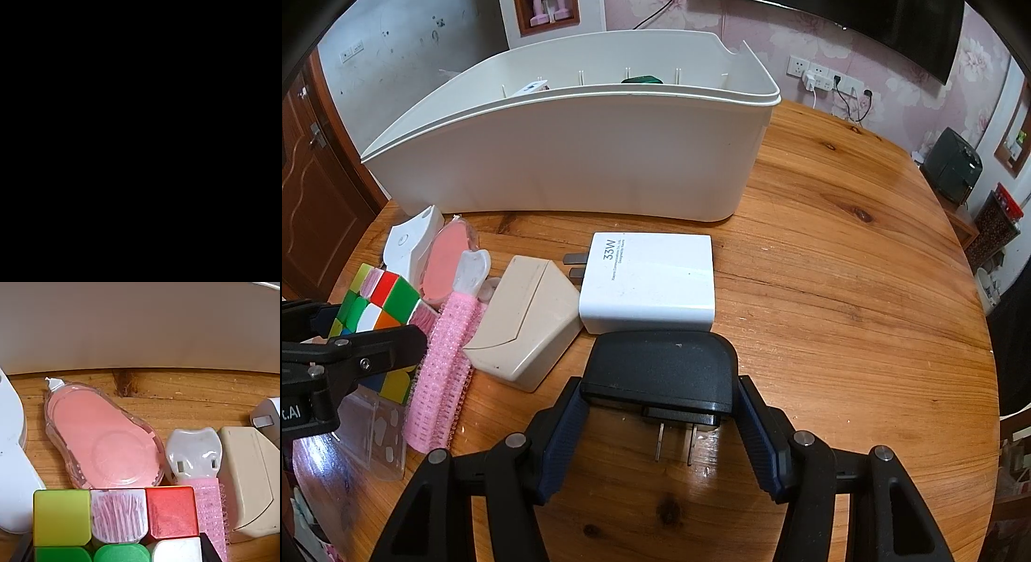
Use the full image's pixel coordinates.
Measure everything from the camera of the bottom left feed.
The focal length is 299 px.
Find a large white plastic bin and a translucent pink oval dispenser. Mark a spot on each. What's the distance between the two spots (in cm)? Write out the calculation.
Large white plastic bin: pixel (93, 318), depth ≈ 12.6 cm
Translucent pink oval dispenser: pixel (105, 442), depth ≈ 14.3 cm
Gap across the image ≈ 5.7 cm
Depth gap = 14.3 − 12.6 = 1.7 cm
Total distance = √(gap across the image² + depth gap²) = √(5.7² + 1.7²) = 5.9 cm
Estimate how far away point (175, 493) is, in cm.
9.9
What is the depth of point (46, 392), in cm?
16.4
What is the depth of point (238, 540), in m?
0.145
